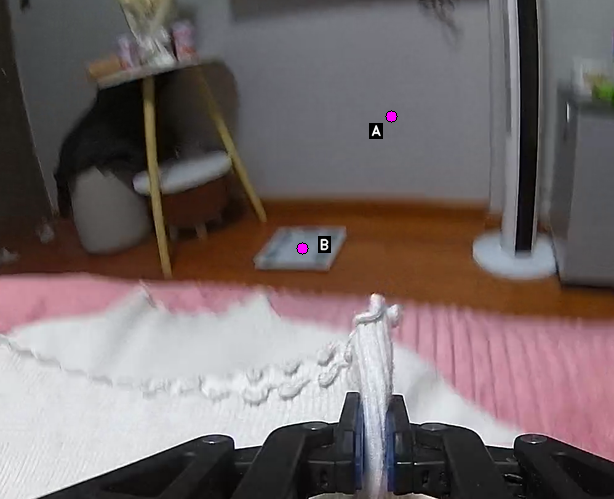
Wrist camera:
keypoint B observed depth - 1.58 meters
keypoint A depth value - 1.58 meters
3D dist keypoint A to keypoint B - 0.57 meters
